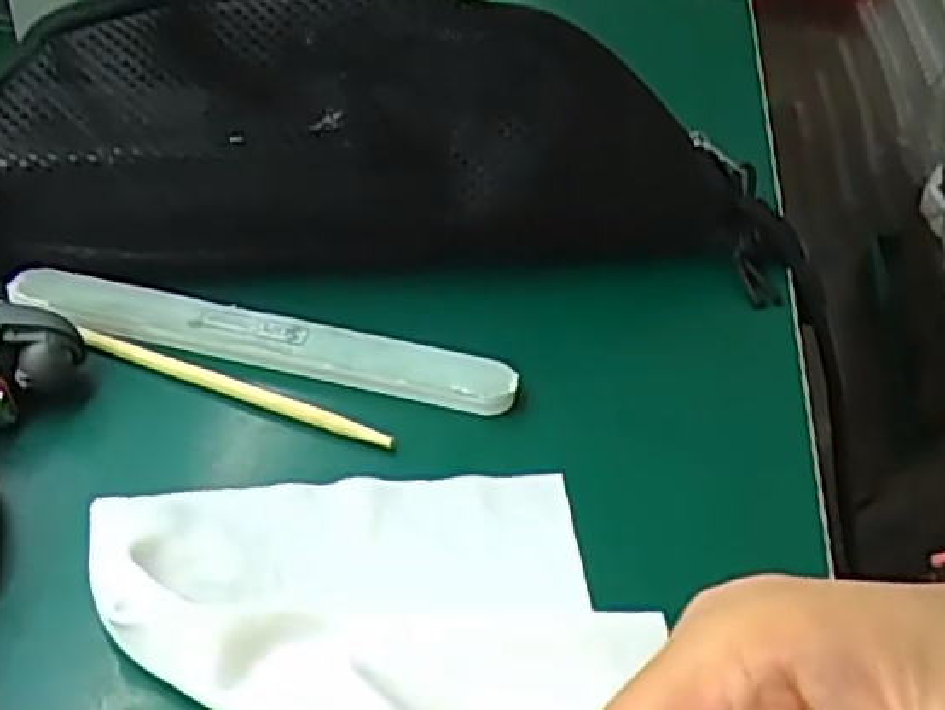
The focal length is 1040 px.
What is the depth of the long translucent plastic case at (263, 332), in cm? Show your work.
Endpoints: (6, 287), (517, 393)
Actual size ~ 17.1 cm
Size in the image = sqrt((517 - 6)**2 + (393 - 287)**2) = 522 px
Depth = focal length * actual size / size in the image = 1040 * 17.1 / 522 = 34.1 cm
